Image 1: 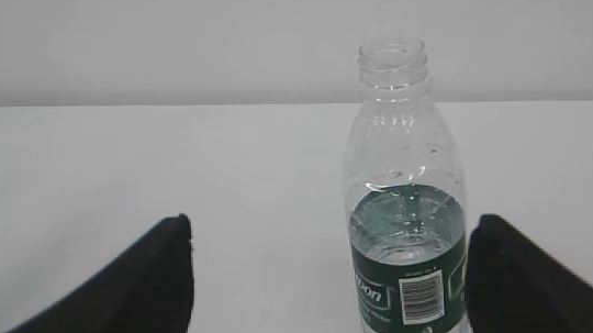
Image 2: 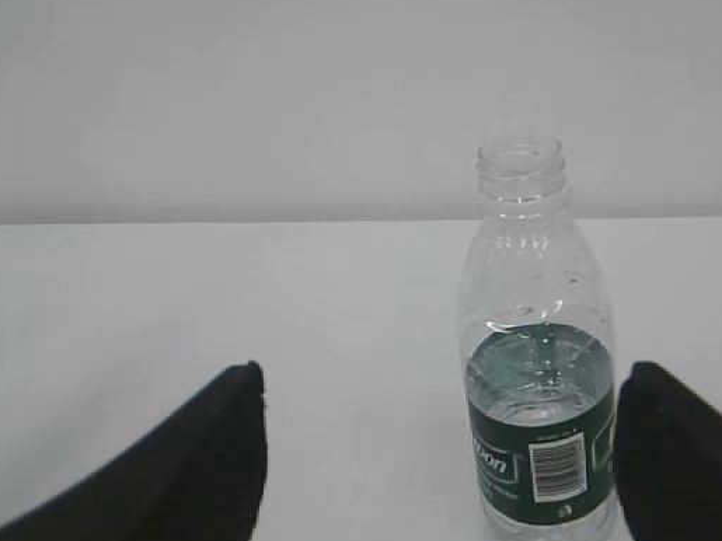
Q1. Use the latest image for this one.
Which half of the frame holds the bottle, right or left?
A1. Right

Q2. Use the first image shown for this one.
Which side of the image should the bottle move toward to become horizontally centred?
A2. Left

